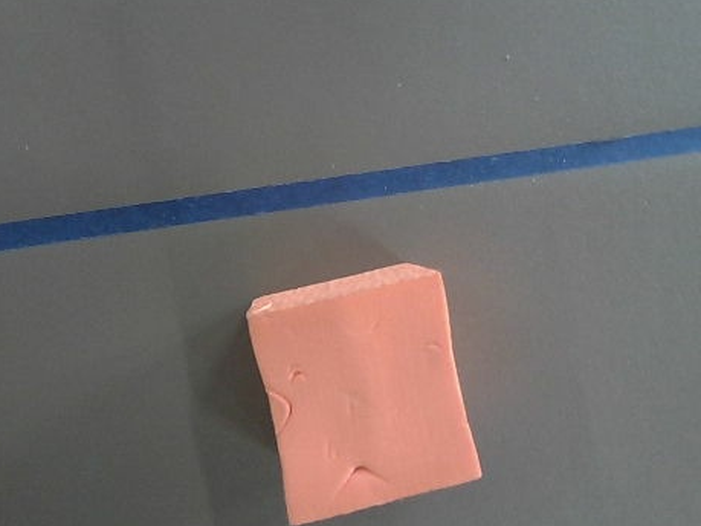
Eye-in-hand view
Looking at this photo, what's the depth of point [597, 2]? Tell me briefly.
Around 26.9 centimeters.

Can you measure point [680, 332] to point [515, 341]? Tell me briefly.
Roughly 6.5 centimeters in a straight line.

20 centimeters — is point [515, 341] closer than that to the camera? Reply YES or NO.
NO.

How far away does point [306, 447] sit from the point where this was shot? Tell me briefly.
20.5 centimeters.

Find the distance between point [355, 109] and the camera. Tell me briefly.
Looks like 26.2 centimeters.

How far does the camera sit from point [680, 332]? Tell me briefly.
Roughly 27.7 centimeters.

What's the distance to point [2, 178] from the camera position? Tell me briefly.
Looks like 25.2 centimeters.

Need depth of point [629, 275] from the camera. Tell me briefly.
Roughly 27.4 centimeters from the viewpoint.

